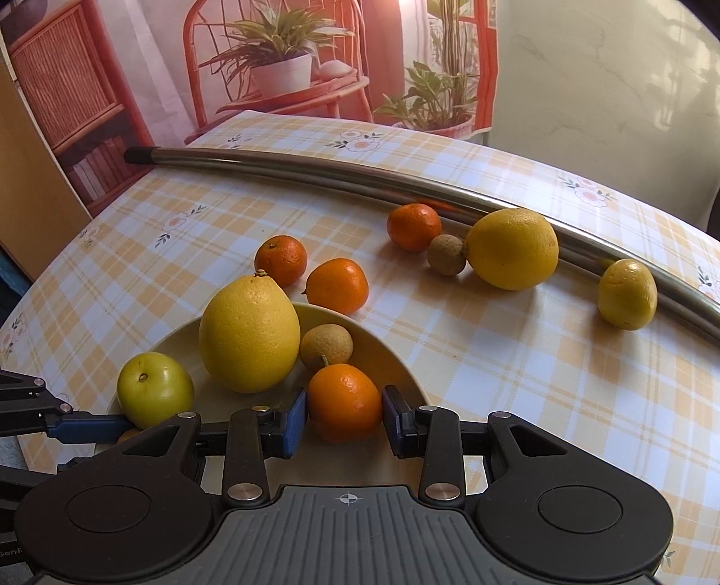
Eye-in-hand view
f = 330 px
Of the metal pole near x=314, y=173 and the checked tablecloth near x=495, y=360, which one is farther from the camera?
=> metal pole
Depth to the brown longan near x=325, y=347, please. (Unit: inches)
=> 6.8
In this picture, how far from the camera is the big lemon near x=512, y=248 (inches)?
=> 7.2
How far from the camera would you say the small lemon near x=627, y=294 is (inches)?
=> 6.1
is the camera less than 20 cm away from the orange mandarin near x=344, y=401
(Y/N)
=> Y.
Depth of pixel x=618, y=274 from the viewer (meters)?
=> 0.163
